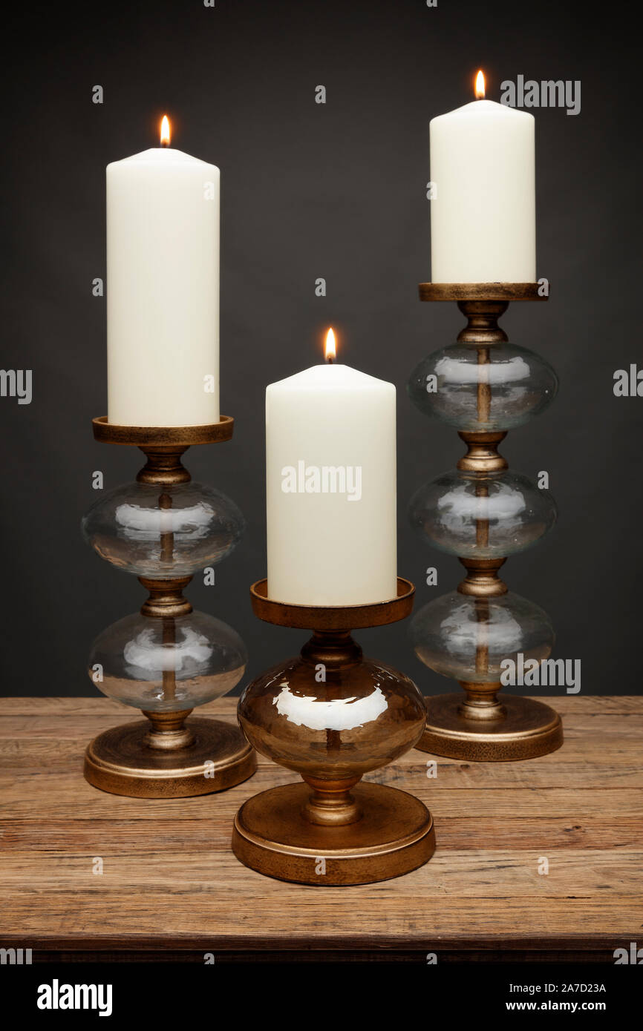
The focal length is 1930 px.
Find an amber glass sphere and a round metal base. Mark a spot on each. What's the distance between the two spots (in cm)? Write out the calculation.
Amber glass sphere: at (331, 711), depth ≈ 104.1 cm
Round metal base: at (333, 846), depth ≈ 104.7 cm
Offset in the image plane ≈ 7.4 cm
Depth offset = 104.7 - 104.1 = 0.6 cm
Total distance = √(offset in the image plane² + depth offset²) = √(7.4² + 0.6²) = 7.4 cm
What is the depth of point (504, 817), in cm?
112.8
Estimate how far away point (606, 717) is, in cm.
131.3
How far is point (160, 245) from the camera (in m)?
1.143
